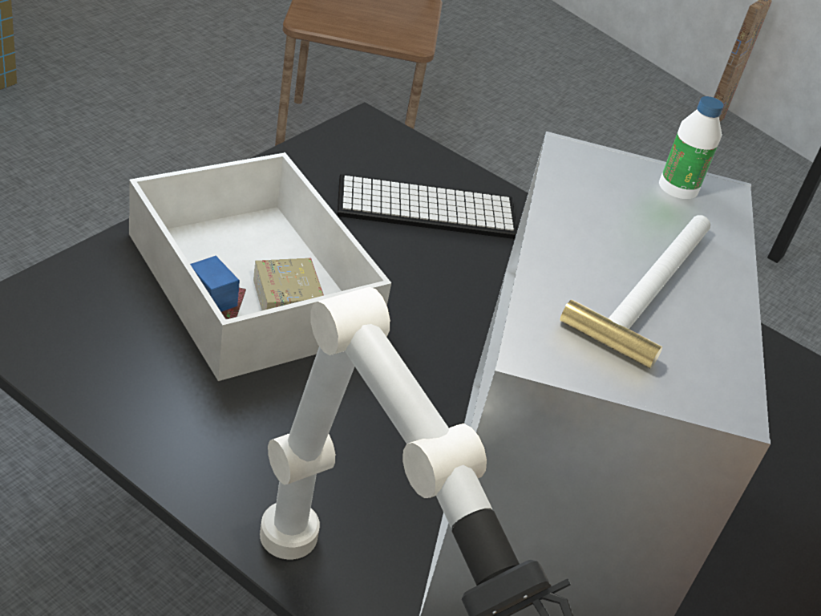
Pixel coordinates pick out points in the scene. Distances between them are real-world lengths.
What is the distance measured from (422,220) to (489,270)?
17.4 centimetres

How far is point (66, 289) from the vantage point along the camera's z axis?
6.053 feet

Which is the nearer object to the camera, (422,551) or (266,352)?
(422,551)

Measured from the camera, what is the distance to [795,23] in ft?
12.66

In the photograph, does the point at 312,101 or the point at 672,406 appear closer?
the point at 672,406

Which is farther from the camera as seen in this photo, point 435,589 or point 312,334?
point 312,334

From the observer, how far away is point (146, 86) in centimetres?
360.7

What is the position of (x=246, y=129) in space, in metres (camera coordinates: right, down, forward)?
(-0.525, -0.571, 3.512)

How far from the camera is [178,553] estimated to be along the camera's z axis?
7.414 feet

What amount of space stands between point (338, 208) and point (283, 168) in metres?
0.14

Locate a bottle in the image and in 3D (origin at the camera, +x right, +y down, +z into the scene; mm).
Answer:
[693, 150], at (360, -201, 1400)

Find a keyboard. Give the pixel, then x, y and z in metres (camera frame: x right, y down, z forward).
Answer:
[426, 206], at (0.031, -0.201, 2.177)

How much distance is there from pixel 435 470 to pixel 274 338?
677mm

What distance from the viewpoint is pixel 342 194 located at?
2165 mm

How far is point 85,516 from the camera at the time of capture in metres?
2.29

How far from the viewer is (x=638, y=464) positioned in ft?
3.84

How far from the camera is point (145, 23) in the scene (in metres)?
3.92

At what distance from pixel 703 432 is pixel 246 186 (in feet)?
3.79

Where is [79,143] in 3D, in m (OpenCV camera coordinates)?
(-0.994, -0.495, 3.300)
